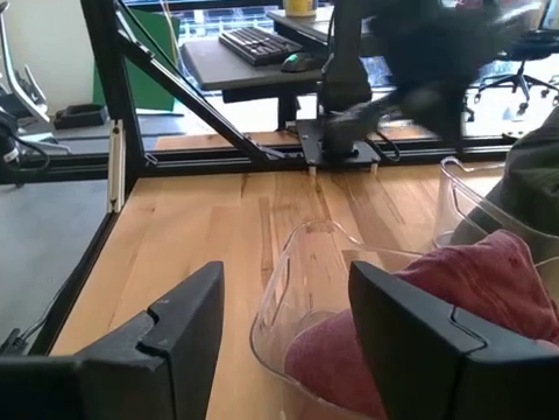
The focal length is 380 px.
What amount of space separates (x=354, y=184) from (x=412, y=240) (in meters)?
0.161

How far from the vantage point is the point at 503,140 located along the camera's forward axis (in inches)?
29.83

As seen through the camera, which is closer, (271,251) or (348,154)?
(271,251)

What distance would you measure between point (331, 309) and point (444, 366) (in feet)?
1.155

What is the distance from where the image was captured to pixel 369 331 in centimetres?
9.3

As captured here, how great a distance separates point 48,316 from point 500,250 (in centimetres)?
43.5

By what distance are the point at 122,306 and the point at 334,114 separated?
0.440 meters

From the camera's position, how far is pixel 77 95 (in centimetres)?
336.2

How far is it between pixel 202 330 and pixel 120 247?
0.472 m

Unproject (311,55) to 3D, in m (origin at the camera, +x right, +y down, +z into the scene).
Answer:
(0.086, -0.424, 1.041)

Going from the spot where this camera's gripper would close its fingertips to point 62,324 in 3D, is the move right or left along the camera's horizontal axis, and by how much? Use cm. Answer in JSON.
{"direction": "left", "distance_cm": 23.9}

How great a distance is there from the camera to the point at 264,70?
1.056 m

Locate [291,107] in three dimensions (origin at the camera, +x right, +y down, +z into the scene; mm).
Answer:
(32, -279, 1038)

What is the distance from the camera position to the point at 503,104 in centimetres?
334.7

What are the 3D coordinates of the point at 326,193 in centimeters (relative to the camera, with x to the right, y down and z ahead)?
(7.5, -2.7, 61.6)

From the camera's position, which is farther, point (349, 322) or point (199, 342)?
point (349, 322)

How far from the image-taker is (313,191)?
616mm

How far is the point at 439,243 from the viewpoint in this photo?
0.501 meters

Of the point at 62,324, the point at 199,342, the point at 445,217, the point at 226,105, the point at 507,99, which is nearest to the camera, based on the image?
the point at 199,342

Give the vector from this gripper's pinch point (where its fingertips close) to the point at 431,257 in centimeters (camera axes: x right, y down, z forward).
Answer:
(11.1, 1.7, 18.4)

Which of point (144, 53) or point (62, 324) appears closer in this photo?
point (62, 324)

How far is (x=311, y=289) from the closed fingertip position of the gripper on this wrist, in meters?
0.331

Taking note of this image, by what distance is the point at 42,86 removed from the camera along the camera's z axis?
3.280 meters

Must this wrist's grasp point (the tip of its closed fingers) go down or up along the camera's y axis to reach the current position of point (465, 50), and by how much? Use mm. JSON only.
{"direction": "up", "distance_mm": 140}

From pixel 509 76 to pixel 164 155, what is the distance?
12.442ft

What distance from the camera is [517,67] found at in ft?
11.416

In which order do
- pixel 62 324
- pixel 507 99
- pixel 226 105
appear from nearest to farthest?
pixel 62 324 → pixel 226 105 → pixel 507 99
